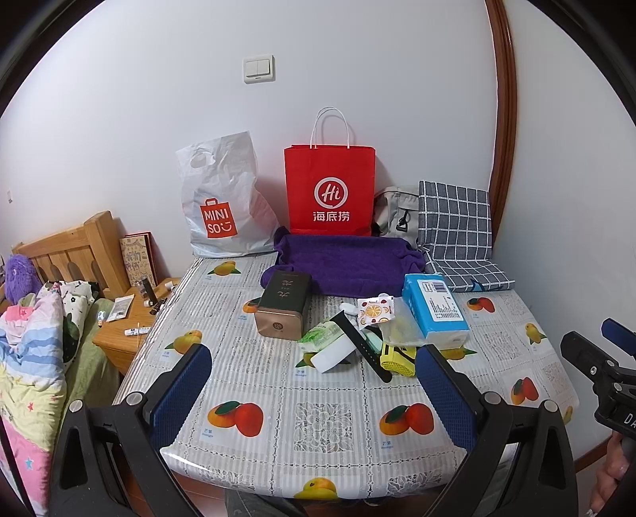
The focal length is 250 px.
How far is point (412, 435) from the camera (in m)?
0.267
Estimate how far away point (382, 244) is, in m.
0.656
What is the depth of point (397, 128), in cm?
59.9
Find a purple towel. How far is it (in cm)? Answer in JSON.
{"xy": [346, 262], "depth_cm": 61.4}
